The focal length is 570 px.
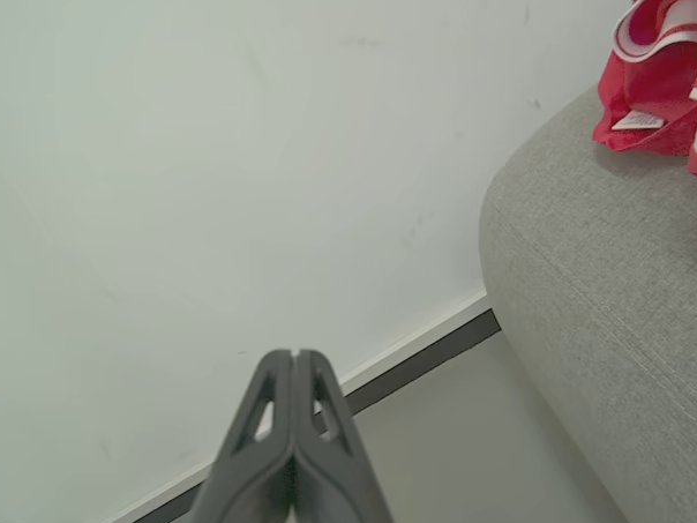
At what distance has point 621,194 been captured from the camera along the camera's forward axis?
1.080 ft

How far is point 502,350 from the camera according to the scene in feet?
2.54

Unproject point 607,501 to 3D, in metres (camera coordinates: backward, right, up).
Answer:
(-0.545, 0.254, -0.236)

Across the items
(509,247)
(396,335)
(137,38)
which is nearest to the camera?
(509,247)

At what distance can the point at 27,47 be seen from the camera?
58.0 centimetres

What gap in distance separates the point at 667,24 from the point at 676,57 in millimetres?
21

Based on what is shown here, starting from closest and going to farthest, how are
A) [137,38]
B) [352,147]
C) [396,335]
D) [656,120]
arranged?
[656,120] → [137,38] → [352,147] → [396,335]

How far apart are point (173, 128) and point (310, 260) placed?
22.6cm

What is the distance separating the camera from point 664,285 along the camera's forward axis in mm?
273

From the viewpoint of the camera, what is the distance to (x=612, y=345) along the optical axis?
0.29m

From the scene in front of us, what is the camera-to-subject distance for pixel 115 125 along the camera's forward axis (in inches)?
24.51

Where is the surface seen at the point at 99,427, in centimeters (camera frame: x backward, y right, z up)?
(-78.8, -37.7, -24.8)

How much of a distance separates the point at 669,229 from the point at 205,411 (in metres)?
0.68

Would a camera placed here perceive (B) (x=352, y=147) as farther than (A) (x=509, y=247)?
Yes

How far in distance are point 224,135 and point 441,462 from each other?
47.3cm

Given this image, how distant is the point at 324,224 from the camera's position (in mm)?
705

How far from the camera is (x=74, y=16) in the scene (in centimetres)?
57.5

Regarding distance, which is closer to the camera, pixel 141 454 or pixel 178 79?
pixel 178 79

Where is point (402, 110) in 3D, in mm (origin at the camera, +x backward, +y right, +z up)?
(-663, 56, 168)

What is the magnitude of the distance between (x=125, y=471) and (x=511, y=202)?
727 mm

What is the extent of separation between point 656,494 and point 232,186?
537mm

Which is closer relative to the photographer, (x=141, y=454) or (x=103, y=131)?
(x=103, y=131)

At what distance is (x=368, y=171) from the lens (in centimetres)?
68.6
